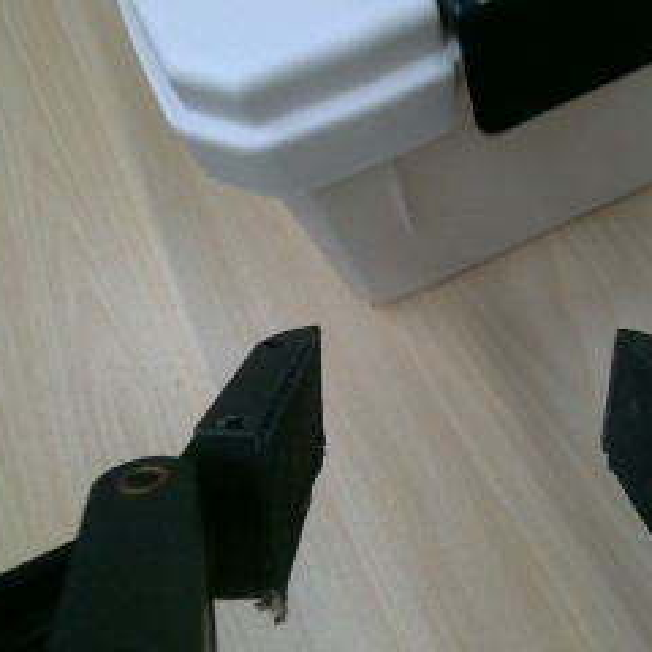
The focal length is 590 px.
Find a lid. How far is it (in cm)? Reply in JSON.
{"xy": [305, 88], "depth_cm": 10.8}
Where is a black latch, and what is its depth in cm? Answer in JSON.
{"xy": [544, 47], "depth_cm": 11.2}
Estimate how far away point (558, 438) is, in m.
0.222
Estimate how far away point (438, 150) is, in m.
0.147
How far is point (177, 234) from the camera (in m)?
0.269
